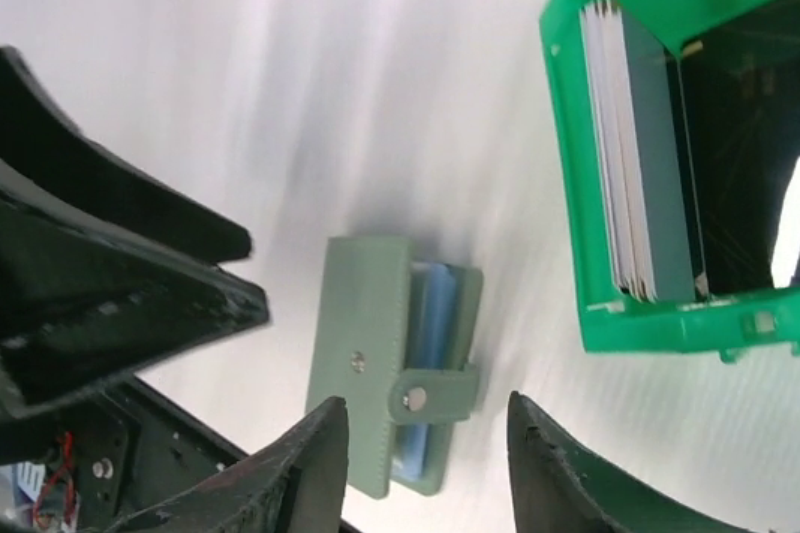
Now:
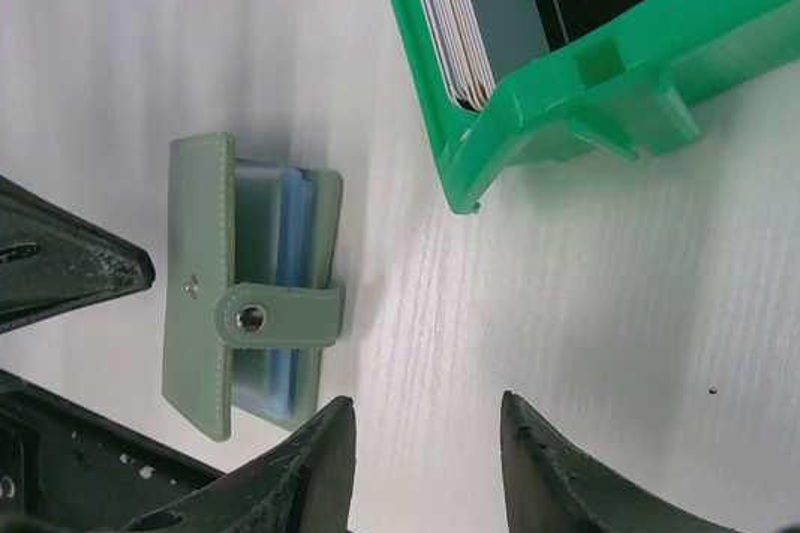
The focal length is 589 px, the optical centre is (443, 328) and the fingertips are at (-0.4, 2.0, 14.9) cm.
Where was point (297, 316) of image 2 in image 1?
[446, 395]
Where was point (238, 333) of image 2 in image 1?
[404, 411]
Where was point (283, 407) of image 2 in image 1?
[417, 471]
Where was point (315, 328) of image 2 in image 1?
[457, 405]
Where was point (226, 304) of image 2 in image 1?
[397, 388]
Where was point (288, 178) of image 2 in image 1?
[436, 273]
